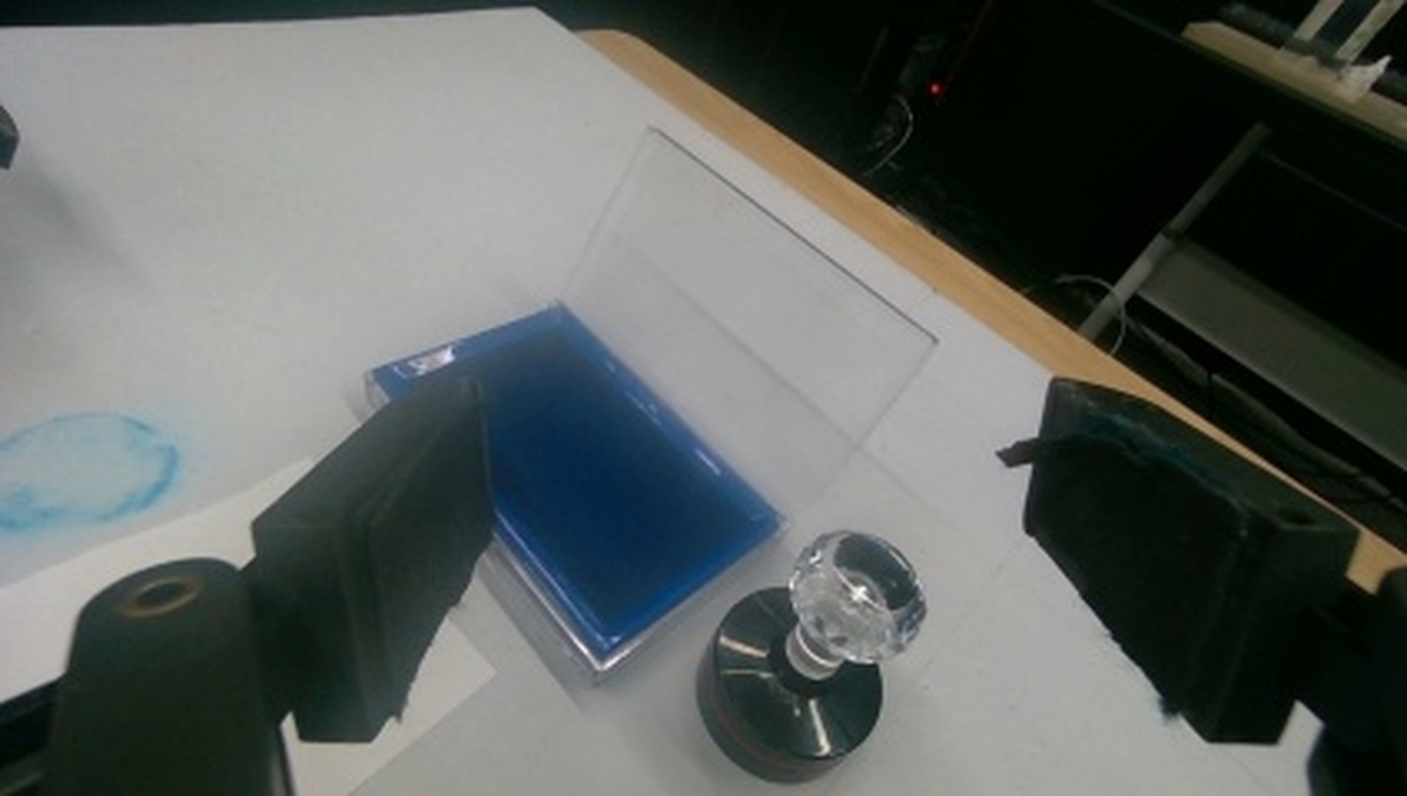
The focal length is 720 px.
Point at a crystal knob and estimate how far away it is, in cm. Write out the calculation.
Pixel: (857, 588)
Opposite edges: (794, 605), (924, 605)
Span in the image = 924 - 794 = 130 px
Physical span ≈ 3.2 cm
Depth = focal length * physical span / span in the image = 720 * 3.2 / 130 = 17.7 cm
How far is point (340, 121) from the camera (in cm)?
38.9
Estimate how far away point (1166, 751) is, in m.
0.252
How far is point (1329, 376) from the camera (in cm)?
135.2
